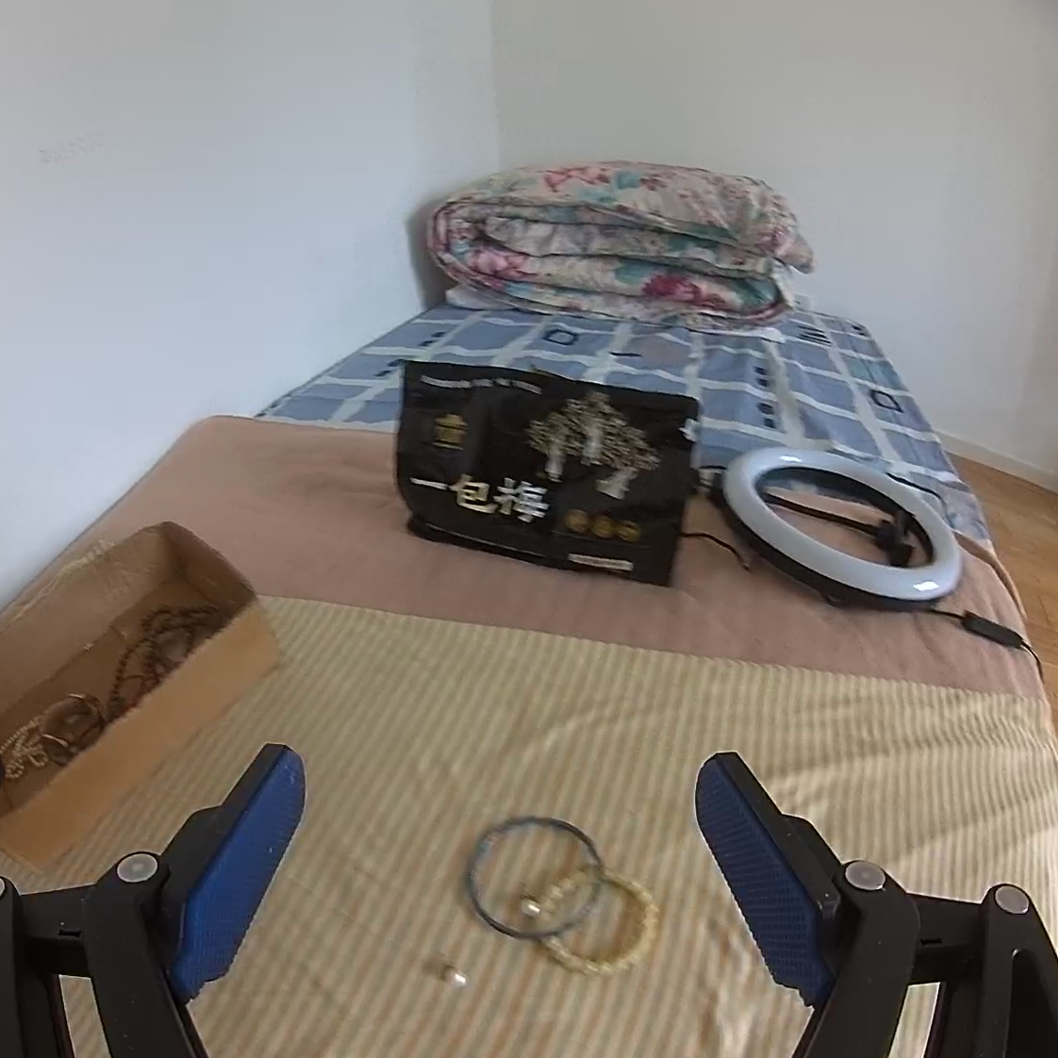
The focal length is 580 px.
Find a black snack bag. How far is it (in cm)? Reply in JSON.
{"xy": [538, 467], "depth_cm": 43.4}
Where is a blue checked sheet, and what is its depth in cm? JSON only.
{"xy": [806, 382], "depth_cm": 81.9}
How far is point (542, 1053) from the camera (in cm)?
20.7
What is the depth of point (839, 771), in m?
0.30
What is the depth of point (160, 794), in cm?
31.4
